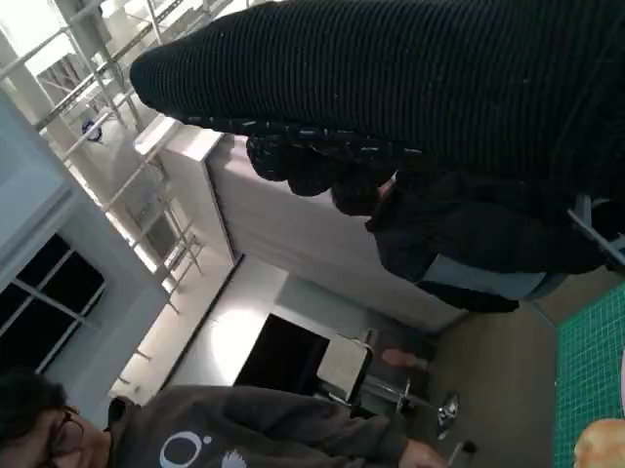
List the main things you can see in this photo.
There are two people in dark clothes, a black ribbed object, a green gridded surface, a chair and some metal racks or frames.
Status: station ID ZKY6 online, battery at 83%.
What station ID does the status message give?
The station ID is ZKY6.
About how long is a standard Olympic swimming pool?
An Olympic swimming pool is 50 metres long.
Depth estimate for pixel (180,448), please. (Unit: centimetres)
63.4 cm or so.
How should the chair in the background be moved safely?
Hold it firmly by its frame and move it slowly, keeping clear of the people nearby.
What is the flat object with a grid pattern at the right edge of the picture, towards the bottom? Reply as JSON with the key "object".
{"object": "green cutting mat"}
